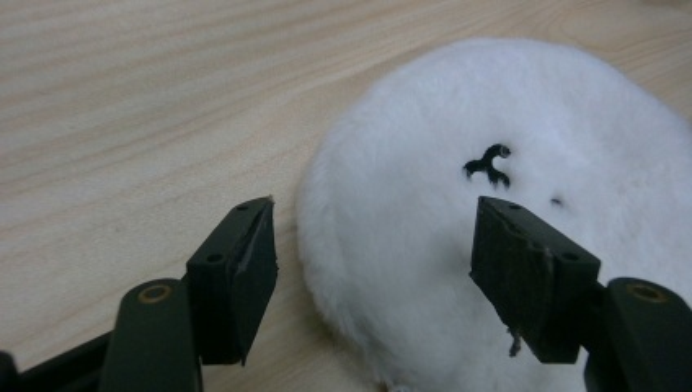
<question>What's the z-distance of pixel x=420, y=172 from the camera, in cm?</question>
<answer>Around 12.0 centimeters.</answer>
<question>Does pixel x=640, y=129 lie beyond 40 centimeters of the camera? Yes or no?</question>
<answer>No.</answer>
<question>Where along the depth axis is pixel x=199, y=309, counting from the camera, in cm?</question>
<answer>Around 6.7 centimeters.</answer>
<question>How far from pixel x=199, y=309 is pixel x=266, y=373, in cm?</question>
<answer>Around 5.4 centimeters.</answer>
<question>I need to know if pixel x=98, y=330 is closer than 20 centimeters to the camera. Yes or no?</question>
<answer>Yes.</answer>
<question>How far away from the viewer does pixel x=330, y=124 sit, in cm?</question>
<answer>Around 12.9 centimeters.</answer>
